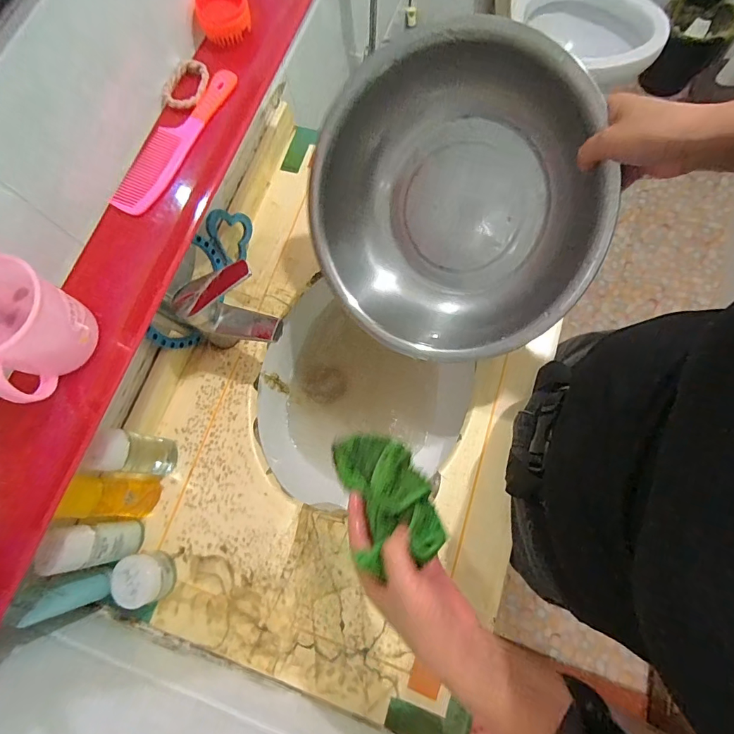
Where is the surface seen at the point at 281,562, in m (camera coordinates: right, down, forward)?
(-0.111, 0.254, 0.548)

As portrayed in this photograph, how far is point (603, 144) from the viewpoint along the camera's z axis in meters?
0.369

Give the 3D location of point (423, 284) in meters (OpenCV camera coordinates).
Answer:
(0.080, -0.117, 0.599)

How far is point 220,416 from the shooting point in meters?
0.613

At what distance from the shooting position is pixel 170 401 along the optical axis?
0.627 meters

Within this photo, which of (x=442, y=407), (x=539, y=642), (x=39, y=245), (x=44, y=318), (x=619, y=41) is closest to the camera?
(x=44, y=318)

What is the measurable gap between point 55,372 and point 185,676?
36.1cm

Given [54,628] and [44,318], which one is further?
[54,628]

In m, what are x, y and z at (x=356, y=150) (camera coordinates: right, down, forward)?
(-0.014, -0.277, 0.539)

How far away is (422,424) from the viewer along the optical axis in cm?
69.8

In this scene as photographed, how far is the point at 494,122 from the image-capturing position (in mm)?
500

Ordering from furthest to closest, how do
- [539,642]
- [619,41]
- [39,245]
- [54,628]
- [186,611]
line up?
1. [619,41]
2. [539,642]
3. [186,611]
4. [54,628]
5. [39,245]

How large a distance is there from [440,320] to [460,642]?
0.372 m

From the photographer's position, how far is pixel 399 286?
0.584m

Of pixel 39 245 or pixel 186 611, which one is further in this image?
pixel 186 611

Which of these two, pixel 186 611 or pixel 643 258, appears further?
pixel 643 258

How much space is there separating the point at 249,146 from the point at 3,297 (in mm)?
440

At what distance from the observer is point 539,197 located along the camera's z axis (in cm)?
50.6

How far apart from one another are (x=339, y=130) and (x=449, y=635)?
0.540 metres

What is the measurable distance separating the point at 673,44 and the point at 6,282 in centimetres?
188.6

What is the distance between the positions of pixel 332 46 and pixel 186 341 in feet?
2.161

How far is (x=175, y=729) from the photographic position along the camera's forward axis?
1.263ft

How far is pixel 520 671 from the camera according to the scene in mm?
304
